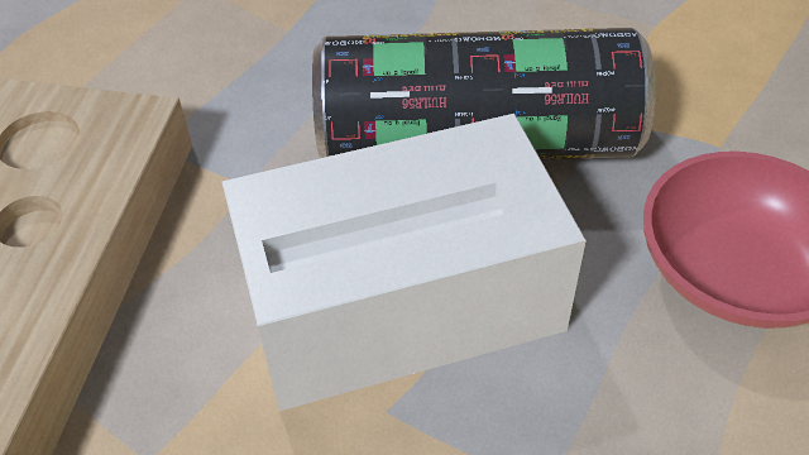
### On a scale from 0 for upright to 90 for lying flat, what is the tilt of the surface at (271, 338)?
around 0°

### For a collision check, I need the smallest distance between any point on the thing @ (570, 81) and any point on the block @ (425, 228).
around 0.5 inches

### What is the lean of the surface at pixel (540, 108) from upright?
around 32°

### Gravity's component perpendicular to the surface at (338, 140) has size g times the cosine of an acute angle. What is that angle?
around 83°

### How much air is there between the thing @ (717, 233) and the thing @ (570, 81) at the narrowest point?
around 0.6 inches

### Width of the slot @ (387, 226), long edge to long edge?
around 0.6 inches

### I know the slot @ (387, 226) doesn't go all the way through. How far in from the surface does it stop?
around 0.3 inches

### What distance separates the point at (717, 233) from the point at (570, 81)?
around 3.3 inches

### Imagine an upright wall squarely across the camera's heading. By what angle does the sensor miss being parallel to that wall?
around 50°

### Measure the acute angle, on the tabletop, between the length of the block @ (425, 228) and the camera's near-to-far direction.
around 74°

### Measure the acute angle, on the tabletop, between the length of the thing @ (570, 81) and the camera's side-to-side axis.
around 1°

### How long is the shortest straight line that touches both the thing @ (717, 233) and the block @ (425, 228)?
around 1.3 inches

